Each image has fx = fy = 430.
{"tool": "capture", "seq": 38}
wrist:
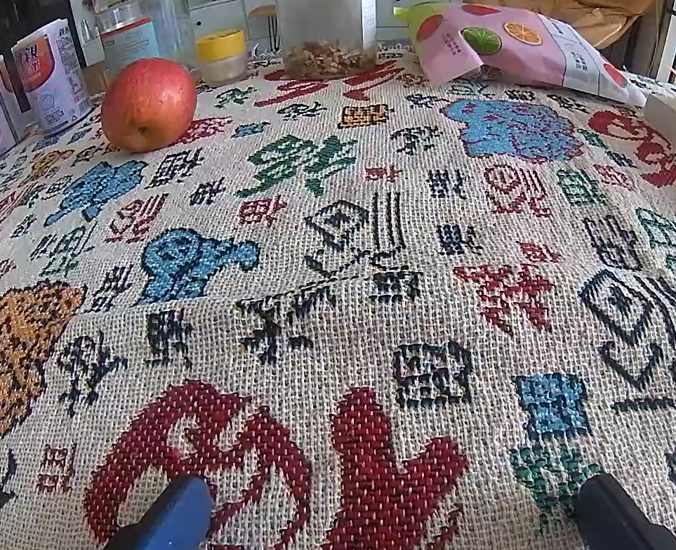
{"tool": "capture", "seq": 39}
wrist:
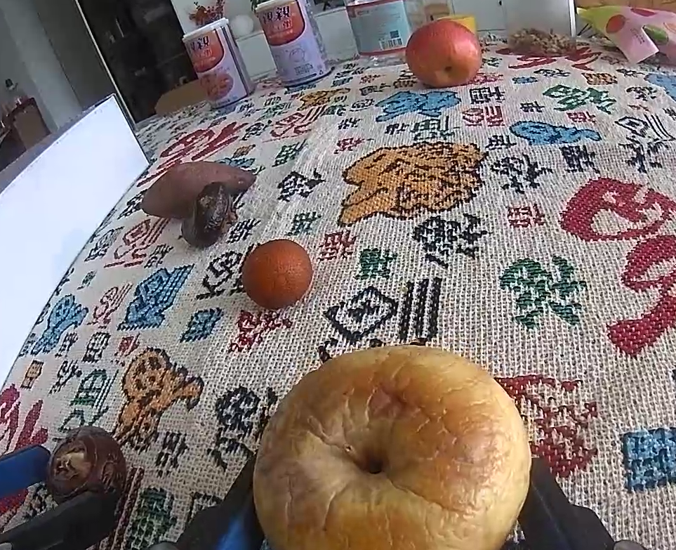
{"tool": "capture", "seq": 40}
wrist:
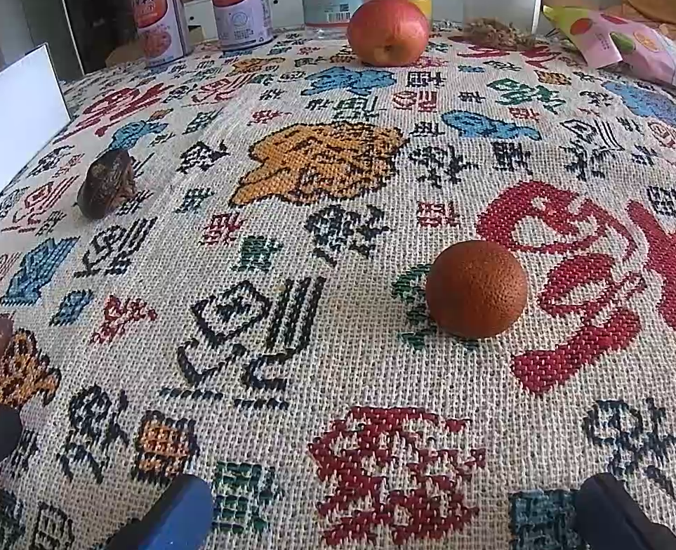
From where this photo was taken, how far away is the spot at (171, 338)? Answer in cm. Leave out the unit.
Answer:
14.9
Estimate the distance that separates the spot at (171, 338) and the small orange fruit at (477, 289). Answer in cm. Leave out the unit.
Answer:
10.7
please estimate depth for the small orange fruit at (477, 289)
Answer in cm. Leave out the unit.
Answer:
12.2
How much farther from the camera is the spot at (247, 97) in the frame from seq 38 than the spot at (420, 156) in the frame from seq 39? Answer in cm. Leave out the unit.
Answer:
5.4
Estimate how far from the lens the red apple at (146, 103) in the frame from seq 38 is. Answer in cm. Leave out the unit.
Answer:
23.9
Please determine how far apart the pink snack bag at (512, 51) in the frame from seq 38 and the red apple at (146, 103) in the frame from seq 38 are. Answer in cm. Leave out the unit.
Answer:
25.6
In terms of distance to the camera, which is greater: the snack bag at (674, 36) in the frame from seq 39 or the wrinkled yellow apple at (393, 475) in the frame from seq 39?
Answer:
snack bag
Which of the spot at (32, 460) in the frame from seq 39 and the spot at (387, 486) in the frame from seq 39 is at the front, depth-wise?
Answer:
spot at (387, 486) in the frame from seq 39
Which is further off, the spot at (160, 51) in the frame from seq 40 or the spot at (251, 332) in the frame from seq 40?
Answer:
spot at (160, 51) in the frame from seq 40
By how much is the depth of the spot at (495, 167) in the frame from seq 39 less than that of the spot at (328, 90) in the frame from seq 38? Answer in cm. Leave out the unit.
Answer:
8.1
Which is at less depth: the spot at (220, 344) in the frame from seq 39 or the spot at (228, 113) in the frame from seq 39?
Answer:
spot at (220, 344) in the frame from seq 39
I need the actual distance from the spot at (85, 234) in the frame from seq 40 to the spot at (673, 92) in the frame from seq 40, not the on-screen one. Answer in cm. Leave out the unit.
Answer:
54.5
